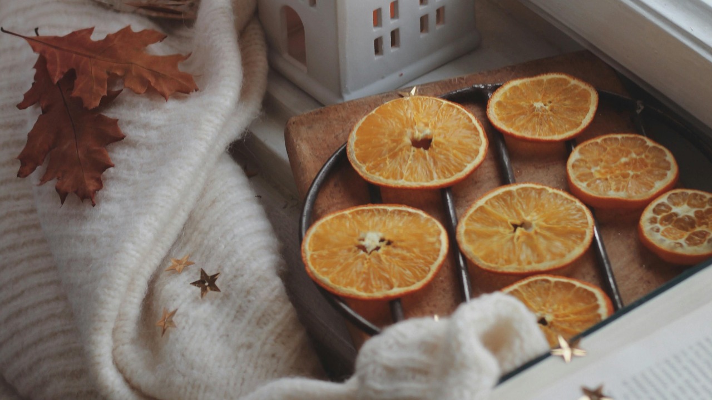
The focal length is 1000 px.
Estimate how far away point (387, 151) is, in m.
0.477
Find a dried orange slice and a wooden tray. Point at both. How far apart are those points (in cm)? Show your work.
Dried orange slice: pixel (374, 251), depth: about 44.0 cm
Wooden tray: pixel (527, 168), depth: about 48.5 cm
Difference in the image plane: about 8.4 cm
Depth difference = 48.5 - 44.0 = 4.5 cm
Distance = sqrt(difference in the image plane^2 + depth difference^2) = sqrt(8.4^2 + 4.5^2) = 9.5 cm
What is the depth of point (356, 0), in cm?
50.4
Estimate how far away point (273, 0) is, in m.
0.553
